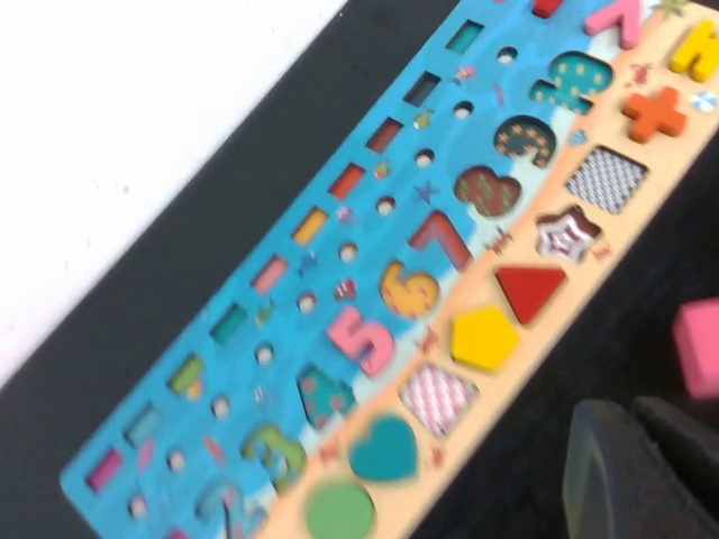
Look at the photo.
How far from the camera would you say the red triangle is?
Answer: 14.3 in, roughly.
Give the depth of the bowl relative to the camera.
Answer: I'd need a view that shows the bowl, and this one doesn't.
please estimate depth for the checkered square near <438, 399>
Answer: Around 14.1 in.
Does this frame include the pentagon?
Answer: Yes
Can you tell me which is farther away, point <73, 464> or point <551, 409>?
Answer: That's point <73, 464>.
